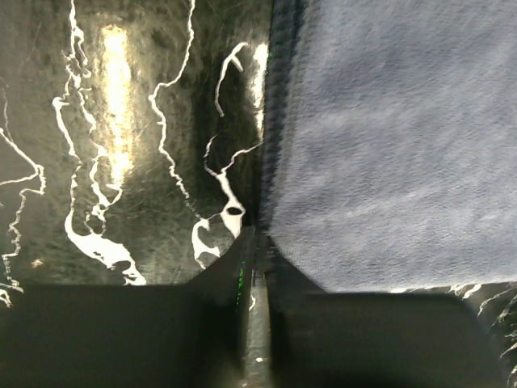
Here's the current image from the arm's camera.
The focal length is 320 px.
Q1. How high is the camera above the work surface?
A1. The camera is at 12.3 cm.

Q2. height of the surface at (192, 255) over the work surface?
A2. It's 0.0 cm up.

